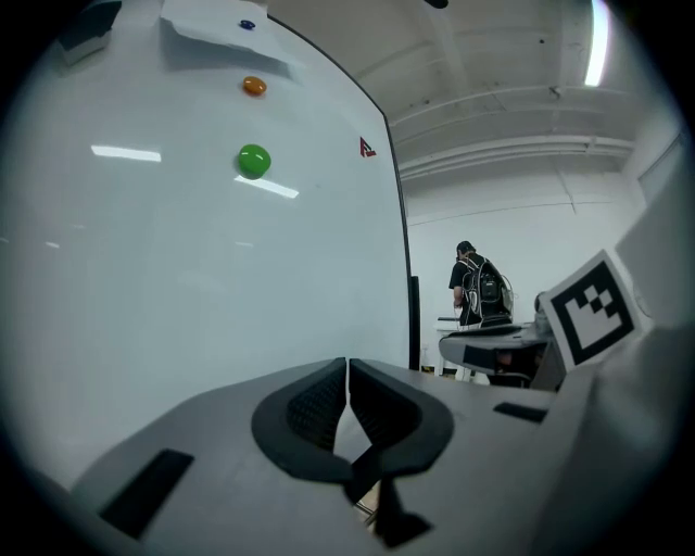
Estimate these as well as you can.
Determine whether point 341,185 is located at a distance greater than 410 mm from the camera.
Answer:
No.
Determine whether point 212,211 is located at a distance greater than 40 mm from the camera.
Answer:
Yes.
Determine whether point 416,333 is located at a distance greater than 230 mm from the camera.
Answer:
Yes.
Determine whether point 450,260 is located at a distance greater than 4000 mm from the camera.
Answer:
No.
